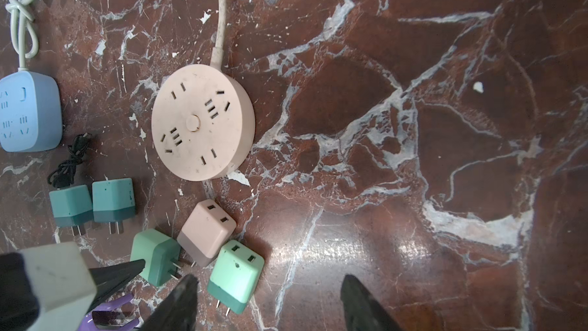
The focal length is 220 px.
Would a person facing the camera need to reach to their left to get the round pink power strip? Answer in JSON.

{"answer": "no"}

Should someone push the round pink power strip leftward, as the camera sees it, to bring it within the gripper's reach? Answer in JSON.

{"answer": "no"}

